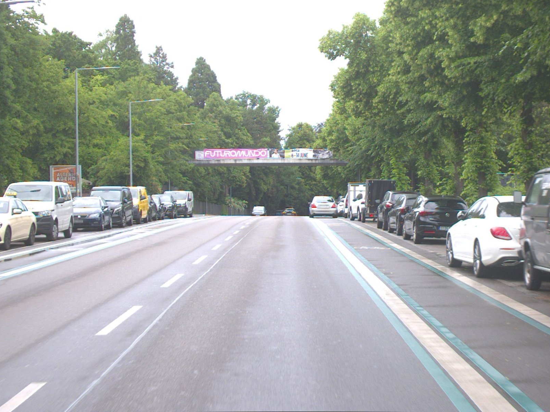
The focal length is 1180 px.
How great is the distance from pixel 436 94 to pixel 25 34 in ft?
94.2

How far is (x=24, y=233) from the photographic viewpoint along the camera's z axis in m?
33.5

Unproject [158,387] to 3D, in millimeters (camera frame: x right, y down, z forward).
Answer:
(-886, 1374, 9001)

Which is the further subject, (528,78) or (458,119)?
(458,119)

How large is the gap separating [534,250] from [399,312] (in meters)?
5.18

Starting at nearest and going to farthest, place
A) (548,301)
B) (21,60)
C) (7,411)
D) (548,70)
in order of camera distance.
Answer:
1. (7,411)
2. (548,301)
3. (548,70)
4. (21,60)

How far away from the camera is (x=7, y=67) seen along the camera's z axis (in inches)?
2263

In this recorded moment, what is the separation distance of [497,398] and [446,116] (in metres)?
41.2

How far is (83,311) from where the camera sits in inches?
569

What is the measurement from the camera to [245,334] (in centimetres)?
1206

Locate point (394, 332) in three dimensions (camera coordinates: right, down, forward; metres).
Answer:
(1.27, 1.34, 12.51)

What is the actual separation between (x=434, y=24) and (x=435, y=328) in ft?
99.2

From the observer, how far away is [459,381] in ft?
30.4

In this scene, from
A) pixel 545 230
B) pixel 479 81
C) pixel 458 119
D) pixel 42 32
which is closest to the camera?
pixel 545 230

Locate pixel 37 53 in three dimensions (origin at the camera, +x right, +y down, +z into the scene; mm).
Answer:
(-11828, -7570, 58808)

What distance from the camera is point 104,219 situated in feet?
162

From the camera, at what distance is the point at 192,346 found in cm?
1098

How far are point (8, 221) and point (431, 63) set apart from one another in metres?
17.8

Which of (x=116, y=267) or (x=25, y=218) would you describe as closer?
(x=116, y=267)

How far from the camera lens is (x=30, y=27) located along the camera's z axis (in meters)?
68.2

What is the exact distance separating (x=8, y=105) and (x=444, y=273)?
3955cm

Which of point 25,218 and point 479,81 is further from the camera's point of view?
point 479,81

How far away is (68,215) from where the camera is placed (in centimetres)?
3934
